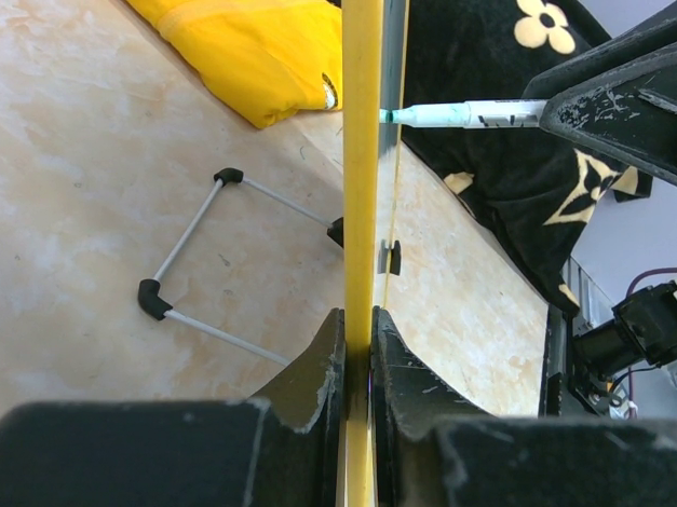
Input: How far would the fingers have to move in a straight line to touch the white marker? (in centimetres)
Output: 9.0 cm
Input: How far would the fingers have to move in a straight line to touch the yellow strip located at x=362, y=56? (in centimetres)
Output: 8.8 cm
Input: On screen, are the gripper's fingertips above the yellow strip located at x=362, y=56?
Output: no
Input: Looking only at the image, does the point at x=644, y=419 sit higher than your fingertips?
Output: no
